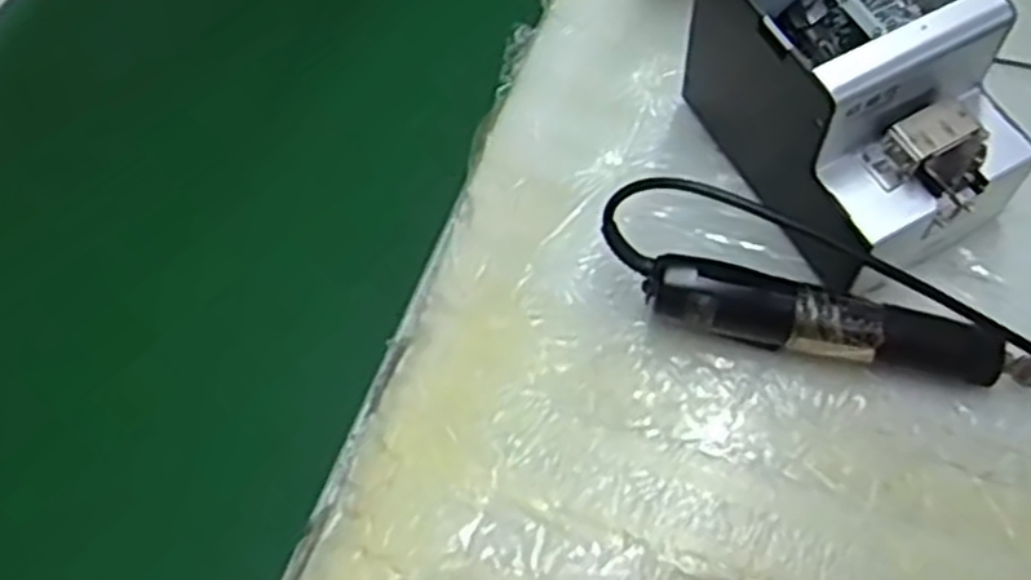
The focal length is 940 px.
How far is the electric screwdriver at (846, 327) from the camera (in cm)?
53.9
